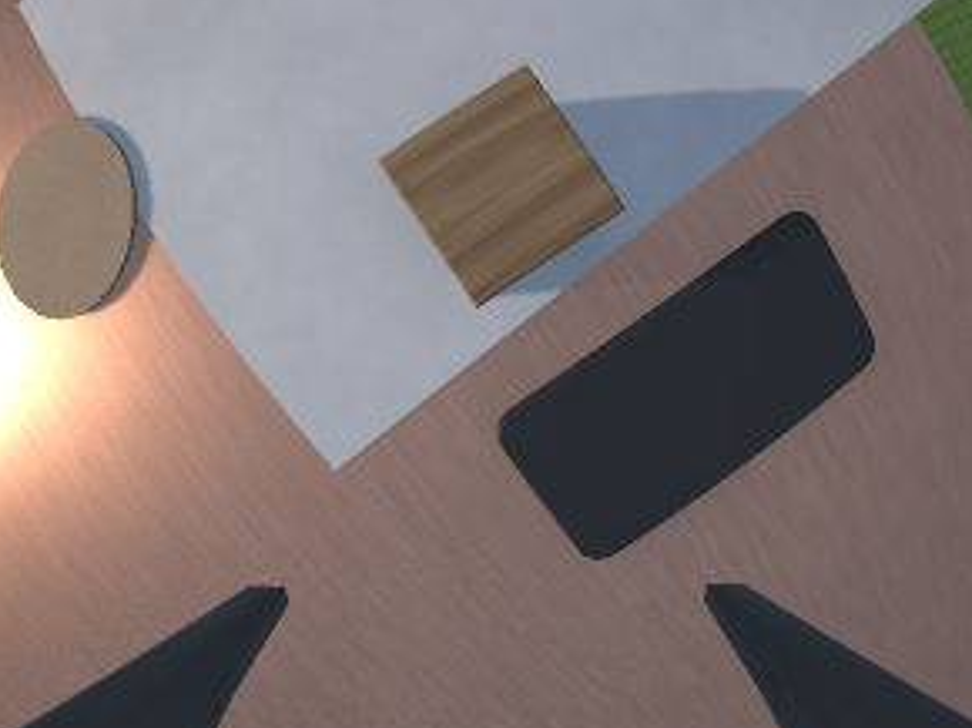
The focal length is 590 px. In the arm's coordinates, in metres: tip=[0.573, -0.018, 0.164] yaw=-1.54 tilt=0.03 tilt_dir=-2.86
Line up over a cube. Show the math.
Cube: pixel (501, 186)
Where the gripper would land: (493, 441)
Offset right in the image ≈ 0.003 m
Offset up in the image ≈ 0.093 m
Image right, in the arm's axes = (cos(yaw), sin(yaw)) = (cos(-1.54), sin(-1.54)) = (0.031, -1.000)
Image up, in the arm's axes = (-sin(yaw), cos(yaw)) = (1.000, 0.031)
Move = offset right × image right + offset up × image up = 0.003 × (0.031, -1.000) + 0.093 × (1.000, 0.031) = (0.093, 0.000) m
Goal = tip + move = (0.573, -0.018) + (0.093, 0.000) = (0.666, -0.018) m
Length of the move = √(0.093² + 0.000²) = 0.093 m
Already lined up (within 0.02 m)? 0.093 ≥ 0.02, so no
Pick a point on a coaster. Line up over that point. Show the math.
Coaster: pixel (65, 219)
Where the gripper would land: (493, 441)
Offset right in the image ≈ -0.193 m
Offset up in the image ≈ 0.099 m
Image right, in the arm's axes = (cos(yaw), sin(yaw)) = (cos(-1.54), sin(-1.54)) = (0.031, -1.000)
Image up, in the arm's axes = (-sin(yaw), cos(yaw)) = (1.000, 0.031)
Move = offset right × image right + offset up × image up = -0.193 × (0.031, -1.000) + 0.099 × (1.000, 0.031) = (0.093, 0.196) m
Goal = tip + move = (0.573, -0.018) + (0.093, 0.196) = (0.666, 0.178) m
Length of the move = √(0.093² + 0.196²) = 0.217 m
Already lined up (within 0.02 m)? 0.217 ≥ 0.02, so no
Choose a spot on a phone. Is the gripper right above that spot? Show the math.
Phone: pixel (692, 387)
Where the gripper would land: (493, 441)
Offset right in the image ≈ 0.079 m
Offset up in the image ≈ 0.023 m
Image right, in the arm's axes = (cos(yaw), sin(yaw)) = (cos(-1.54), sin(-1.54)) = (0.031, -1.000)
Image up, in the arm's axes = (-sin(yaw), cos(yaw)) = (1.000, 0.031)
Move = offset right × image right + offset up × image up = 0.079 × (0.031, -1.000) + 0.023 × (1.000, 0.031) = (0.025, -0.078) m
Goal = tip + move = (0.573, -0.018) + (0.025, -0.078) = (0.598, -0.096) m
Length of the move = √(0.025² + (-0.078)²) = 0.082 m
Lined up (within 0.02 m)? 0.082 ≥ 0.02, so no
